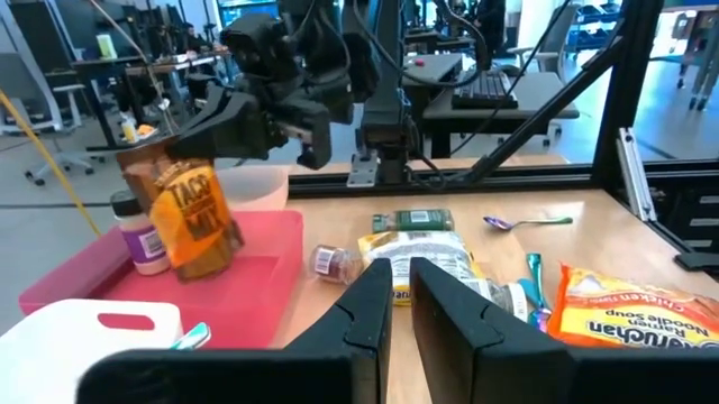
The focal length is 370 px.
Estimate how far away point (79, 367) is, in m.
0.337
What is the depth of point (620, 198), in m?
0.577
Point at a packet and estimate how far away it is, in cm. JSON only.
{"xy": [193, 216], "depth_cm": 31.1}
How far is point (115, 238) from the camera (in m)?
0.471
